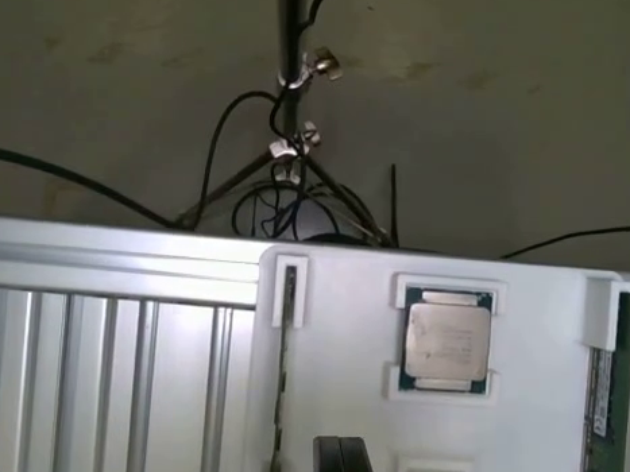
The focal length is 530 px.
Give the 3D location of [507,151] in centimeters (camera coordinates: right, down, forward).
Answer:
(42.5, -18.5, 118.7)

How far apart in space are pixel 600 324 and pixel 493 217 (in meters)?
0.935

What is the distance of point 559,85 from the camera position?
1211 mm

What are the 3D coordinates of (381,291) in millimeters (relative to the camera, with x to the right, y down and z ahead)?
(35, 30, 281)

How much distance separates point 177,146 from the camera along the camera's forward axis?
1143mm

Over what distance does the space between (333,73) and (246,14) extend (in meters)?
0.799

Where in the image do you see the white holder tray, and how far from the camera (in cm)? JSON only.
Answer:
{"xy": [449, 460], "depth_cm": 27.7}

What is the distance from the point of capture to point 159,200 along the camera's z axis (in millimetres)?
1129

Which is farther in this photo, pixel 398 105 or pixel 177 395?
pixel 398 105

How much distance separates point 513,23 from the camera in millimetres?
1218

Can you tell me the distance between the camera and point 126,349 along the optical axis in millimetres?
279

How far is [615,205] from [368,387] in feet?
3.704

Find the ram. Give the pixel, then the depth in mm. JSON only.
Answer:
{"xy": [607, 391], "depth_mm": 268}

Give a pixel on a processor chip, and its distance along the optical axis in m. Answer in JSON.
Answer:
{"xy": [449, 340], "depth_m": 0.268}

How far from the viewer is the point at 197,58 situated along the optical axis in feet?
3.819

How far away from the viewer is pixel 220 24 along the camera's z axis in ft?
3.853

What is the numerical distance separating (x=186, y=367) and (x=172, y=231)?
0.242 ft

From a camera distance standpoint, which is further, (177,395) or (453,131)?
(453,131)

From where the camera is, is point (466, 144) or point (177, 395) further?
point (466, 144)

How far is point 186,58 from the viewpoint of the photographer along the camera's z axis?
116.3 centimetres
